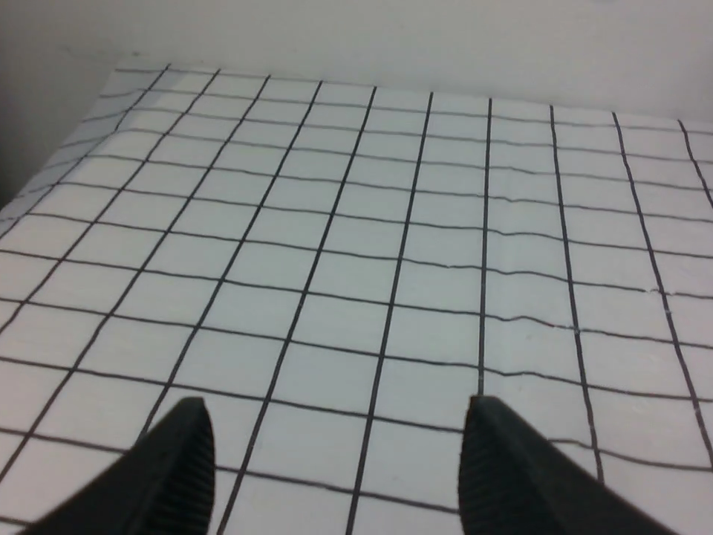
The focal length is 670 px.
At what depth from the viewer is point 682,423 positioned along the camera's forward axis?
30.2 cm

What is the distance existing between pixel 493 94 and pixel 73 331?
0.385 m

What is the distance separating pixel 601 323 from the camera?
35.1cm

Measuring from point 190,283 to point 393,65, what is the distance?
0.959ft

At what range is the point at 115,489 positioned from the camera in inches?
3.24

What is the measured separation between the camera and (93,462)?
27.1cm

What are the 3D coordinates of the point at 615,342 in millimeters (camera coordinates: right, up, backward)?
(129, -38, -341)

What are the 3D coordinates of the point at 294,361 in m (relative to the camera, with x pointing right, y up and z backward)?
(-0.030, -0.045, -0.321)

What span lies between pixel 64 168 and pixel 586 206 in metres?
0.352

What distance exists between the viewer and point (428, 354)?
32.9 centimetres

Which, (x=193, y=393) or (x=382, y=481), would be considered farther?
(x=193, y=393)

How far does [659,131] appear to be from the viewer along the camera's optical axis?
52.3cm

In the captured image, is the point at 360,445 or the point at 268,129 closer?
the point at 360,445

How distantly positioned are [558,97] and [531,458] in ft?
1.659

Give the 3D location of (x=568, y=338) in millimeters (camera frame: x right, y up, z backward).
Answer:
(106, -36, -341)

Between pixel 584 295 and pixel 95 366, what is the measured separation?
25.5 centimetres

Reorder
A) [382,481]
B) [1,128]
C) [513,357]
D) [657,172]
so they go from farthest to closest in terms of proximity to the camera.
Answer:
[1,128]
[657,172]
[513,357]
[382,481]

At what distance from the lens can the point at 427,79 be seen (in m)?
0.563

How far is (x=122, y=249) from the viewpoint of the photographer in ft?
1.256

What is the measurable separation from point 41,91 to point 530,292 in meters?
0.509

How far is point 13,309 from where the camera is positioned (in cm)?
33.8

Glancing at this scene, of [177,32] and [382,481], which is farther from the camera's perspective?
[177,32]

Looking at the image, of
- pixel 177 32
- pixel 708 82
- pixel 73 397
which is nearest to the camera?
pixel 73 397
